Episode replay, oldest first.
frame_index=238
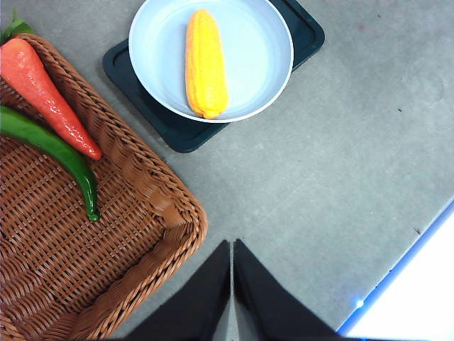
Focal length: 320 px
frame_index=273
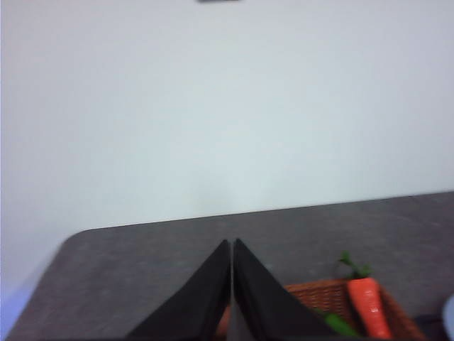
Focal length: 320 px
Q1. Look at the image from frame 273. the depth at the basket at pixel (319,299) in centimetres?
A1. approximately 49.0cm

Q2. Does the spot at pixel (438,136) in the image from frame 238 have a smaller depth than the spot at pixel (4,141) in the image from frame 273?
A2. yes

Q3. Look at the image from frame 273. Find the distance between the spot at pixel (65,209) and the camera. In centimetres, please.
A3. approximately 74.6cm

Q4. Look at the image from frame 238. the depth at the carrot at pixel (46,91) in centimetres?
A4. approximately 32.9cm

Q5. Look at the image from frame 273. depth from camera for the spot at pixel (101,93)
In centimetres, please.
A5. approximately 66.5cm

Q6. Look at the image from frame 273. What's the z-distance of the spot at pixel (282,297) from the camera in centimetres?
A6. approximately 8.1cm

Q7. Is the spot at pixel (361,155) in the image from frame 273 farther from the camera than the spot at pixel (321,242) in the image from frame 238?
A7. yes

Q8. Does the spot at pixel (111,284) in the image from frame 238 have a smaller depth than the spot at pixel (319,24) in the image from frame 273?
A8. yes

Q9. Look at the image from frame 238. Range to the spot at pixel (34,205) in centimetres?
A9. approximately 34.5cm

